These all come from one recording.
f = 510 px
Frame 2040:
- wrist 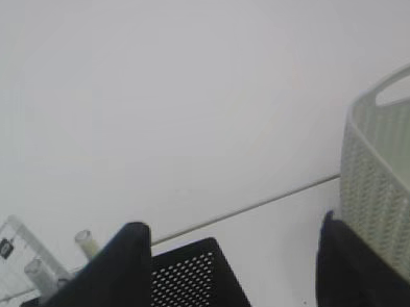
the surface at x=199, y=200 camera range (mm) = 361
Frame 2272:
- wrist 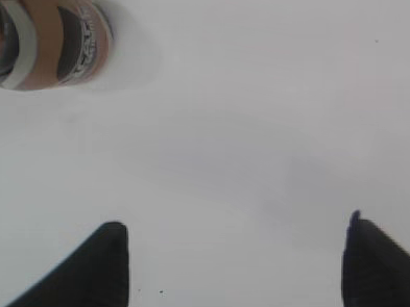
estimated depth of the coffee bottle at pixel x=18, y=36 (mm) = 212
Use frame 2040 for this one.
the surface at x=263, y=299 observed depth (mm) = 304
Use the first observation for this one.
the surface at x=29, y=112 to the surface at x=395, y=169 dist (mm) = 290
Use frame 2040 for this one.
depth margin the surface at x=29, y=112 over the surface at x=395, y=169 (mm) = 69
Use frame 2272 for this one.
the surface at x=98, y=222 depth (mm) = 349
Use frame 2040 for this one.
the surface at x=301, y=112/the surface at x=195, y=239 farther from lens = surface at x=301, y=112
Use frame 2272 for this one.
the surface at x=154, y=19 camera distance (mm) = 321
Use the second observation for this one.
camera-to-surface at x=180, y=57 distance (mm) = 325
